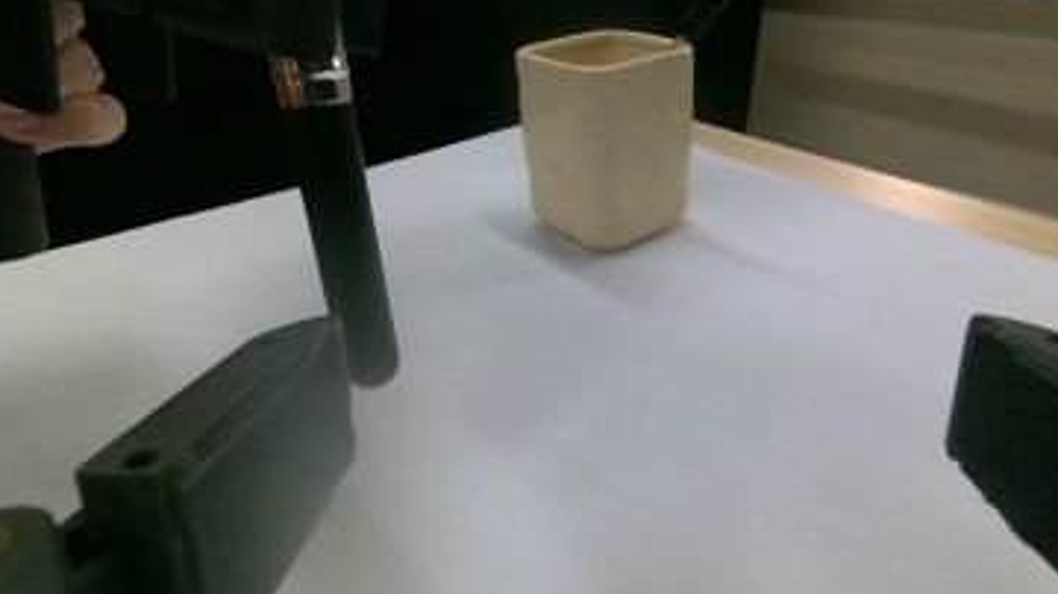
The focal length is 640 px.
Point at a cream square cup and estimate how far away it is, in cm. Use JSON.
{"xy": [609, 77], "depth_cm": 32.2}
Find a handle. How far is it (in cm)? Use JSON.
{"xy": [7, 201], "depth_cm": 18.6}
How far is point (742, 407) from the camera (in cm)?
26.2
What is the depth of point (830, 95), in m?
1.532
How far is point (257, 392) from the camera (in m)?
0.069
